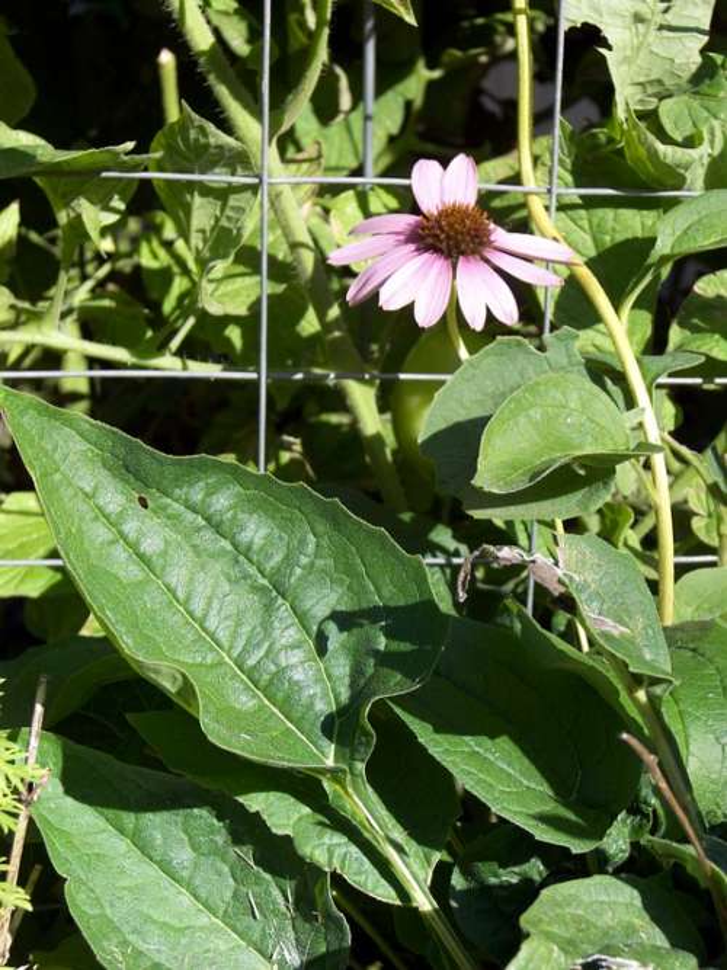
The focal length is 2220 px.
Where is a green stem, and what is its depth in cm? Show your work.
Pixel: (169, 85)
Endpoints: (165, 47), (170, 122)
Apparent size = √((170 - 165)² + (122 - 47)²) = 75 px
Actual size ≈ 2.9 cm
Distance from the camera = focal length × actual size / apparent size = 2220 × 2.9 / 75 = 85.8 cm
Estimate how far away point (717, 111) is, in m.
0.831
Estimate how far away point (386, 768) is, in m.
0.763
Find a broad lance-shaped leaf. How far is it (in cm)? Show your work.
Pixel: (313, 804)
Endpoints: (133, 723), (447, 836)
Apparent size = √((447 - 133)² + (836 - 723)²) = 334 px
Actual size ≈ 11.1 cm
Distance from the camera = focal length × actual size / apparent size = 2220 × 11.1 / 334 = 73.8 cm
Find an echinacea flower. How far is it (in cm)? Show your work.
Pixel: (445, 253)
Endpoints: (335, 250), (570, 259)
Apparent size = √((570 - 335)² + (259 - 250)²) = 235 px
Actual size ≈ 8.2 cm
Distance from the camera = focal length × actual size / apparent size = 2220 × 8.2 / 235 = 77.5 cm
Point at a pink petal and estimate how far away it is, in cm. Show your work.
Pixel: (531, 246)
Endpoints: (490, 237), (575, 258)
Apparent size = √((575 - 490)² + (258 - 237)²) = 88 px
Actual size ≈ 3.0 cm
Distance from the camera = focal length × actual size / apparent size = 2220 × 3.0 / 88 = 75.7 cm
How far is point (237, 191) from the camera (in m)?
0.809
